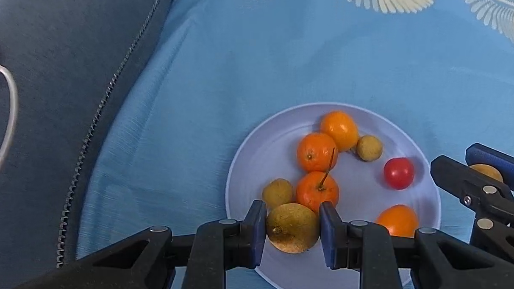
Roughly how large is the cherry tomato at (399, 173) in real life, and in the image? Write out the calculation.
True size ≈ 3.0 cm
Endpoints: (399, 157), (399, 190)
Apparent size = 190 − 157 = 33 px
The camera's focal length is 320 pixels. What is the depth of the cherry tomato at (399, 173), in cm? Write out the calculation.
Depth = focal length × true size / apparent size = 320 × 3.0 / 33 = 29.1 cm
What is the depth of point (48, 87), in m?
0.190
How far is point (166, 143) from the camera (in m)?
0.280
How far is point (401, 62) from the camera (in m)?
0.380
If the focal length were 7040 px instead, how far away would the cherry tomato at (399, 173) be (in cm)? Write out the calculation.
Depth = focal length × true size / apparent size = 7040 × 3.0 / 33 = 640.0 cm
